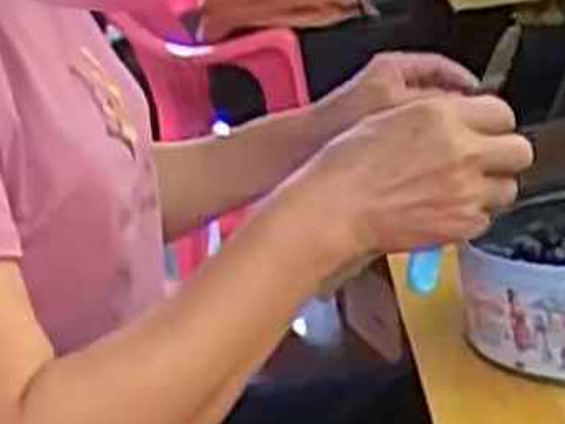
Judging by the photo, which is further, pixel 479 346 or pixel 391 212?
pixel 479 346

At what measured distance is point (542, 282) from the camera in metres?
0.786

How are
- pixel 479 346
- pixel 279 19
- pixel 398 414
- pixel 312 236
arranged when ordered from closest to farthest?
pixel 312 236
pixel 479 346
pixel 398 414
pixel 279 19

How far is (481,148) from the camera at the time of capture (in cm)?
71.9

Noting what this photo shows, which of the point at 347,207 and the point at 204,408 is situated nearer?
the point at 204,408

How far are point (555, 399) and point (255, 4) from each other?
1.715 meters

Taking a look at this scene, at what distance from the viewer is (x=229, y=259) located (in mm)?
674

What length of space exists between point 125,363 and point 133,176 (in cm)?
28.4

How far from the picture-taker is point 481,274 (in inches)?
32.61

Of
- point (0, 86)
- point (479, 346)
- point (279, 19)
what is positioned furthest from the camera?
point (279, 19)

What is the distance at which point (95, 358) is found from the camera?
62.9cm

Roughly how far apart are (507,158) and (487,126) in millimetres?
25

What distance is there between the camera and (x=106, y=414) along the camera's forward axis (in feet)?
1.927

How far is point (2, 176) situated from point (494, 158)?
10.99 inches

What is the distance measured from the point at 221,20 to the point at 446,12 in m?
0.459

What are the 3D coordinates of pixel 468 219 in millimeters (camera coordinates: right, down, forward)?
(107, 4, 731)

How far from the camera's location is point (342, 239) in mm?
687

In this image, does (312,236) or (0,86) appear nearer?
(312,236)

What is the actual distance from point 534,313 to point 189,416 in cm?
27.7

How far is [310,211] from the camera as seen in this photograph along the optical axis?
2.219ft

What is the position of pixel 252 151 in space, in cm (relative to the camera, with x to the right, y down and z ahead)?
(-2.6, -5.3, 111.2)

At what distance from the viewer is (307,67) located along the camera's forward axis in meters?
2.758

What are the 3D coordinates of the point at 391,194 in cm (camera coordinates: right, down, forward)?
(6.0, -0.9, 69.4)
